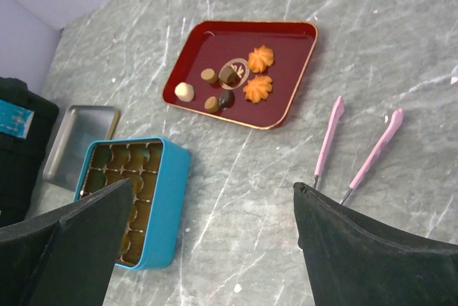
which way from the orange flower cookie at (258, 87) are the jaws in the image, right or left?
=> left
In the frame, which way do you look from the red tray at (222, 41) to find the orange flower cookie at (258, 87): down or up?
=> down
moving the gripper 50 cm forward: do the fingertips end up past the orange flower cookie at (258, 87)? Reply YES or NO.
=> YES
